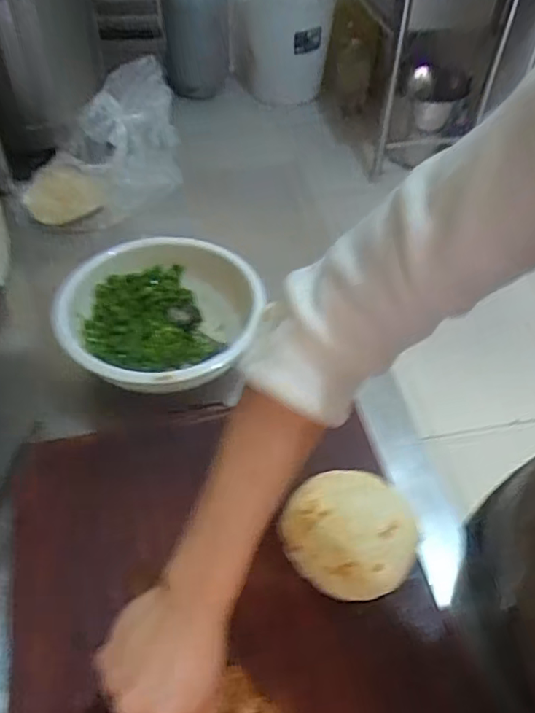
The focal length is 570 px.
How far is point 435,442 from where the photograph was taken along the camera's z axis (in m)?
0.650

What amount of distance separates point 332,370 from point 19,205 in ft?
2.237

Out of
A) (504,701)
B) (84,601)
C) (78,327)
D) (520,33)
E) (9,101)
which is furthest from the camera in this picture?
(520,33)

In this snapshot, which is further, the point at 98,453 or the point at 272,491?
the point at 98,453

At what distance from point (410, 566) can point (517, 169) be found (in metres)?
0.392

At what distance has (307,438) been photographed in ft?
1.284

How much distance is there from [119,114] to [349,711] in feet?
2.512

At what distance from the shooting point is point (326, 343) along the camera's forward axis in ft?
1.166

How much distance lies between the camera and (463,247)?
11.12 inches

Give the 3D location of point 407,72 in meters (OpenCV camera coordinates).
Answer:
(0.505, -1.023, 2.055)

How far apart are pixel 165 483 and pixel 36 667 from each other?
19.3cm

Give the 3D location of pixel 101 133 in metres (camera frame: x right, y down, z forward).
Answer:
(-0.234, -0.314, 0.804)

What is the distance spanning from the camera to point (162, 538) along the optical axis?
544 mm

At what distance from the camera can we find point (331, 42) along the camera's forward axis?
8.411ft

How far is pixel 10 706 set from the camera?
46.0 centimetres

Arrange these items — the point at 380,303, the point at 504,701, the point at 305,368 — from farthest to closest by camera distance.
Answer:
the point at 504,701 → the point at 305,368 → the point at 380,303

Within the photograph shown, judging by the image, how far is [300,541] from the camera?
536mm

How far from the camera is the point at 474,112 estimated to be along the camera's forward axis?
6.838 ft

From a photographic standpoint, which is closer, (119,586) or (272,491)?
(272,491)

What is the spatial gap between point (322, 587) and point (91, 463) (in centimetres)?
27.4

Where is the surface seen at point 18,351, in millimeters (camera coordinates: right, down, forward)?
(-354, -7, 812)

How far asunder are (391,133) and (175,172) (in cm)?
147.6

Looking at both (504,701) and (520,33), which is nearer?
(504,701)
